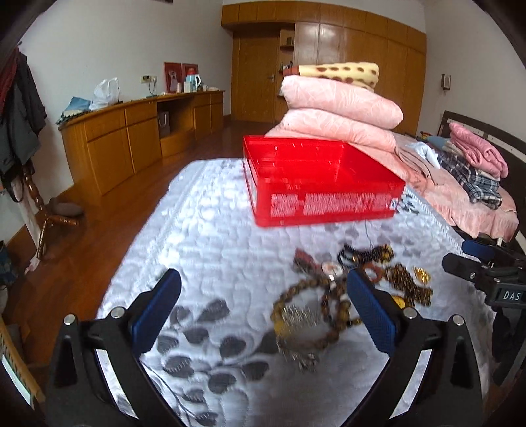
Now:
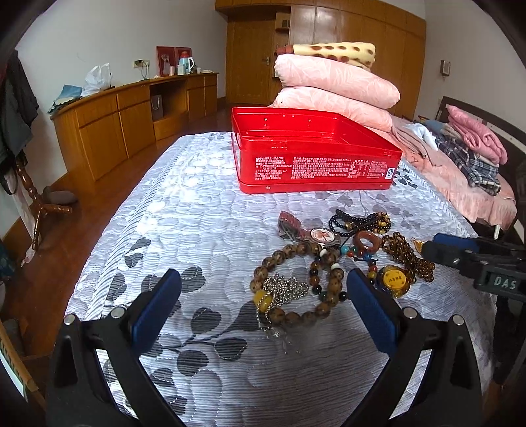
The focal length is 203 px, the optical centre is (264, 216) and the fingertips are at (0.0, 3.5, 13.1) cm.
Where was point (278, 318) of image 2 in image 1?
[295, 343]
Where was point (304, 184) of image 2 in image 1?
[314, 217]
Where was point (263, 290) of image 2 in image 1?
[281, 320]
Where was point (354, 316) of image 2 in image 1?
[359, 341]
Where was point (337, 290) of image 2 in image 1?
[344, 318]
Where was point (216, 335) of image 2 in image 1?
[242, 359]
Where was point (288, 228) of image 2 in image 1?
[302, 263]
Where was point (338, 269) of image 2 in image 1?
[346, 301]
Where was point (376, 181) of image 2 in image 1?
[381, 211]
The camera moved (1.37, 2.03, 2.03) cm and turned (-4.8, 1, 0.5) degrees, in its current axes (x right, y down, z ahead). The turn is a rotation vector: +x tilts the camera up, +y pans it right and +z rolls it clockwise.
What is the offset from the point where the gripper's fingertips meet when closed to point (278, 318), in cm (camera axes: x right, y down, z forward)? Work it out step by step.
In image 1: (295, 343)
Lens distortion: too large to triangulate
Depth by eye ~ 12.2 cm
Right of the camera ~ 0.9 cm
Down from the camera ~ 6.8 cm
Offset = (right, down, depth) - fingertips = (0.9, 6.8, 12.2) - (0.0, 3.5, 13.1) = (0.9, 3.3, -0.9) cm
Would closing now pinch that exact spot? no
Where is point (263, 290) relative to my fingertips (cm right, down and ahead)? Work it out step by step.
In image 1: (281, 320)
Lens distortion: too large to triangulate
Depth by eye ~ 13.8 cm
Right of the camera ~ -0.1 cm
Down from the camera ~ 5.3 cm
Offset = (right, down, depth) - fingertips = (-0.1, 5.3, 13.8) - (0.0, 3.5, 13.1) = (-0.1, 1.8, 0.7) cm
Would closing now pinch that exact spot? no
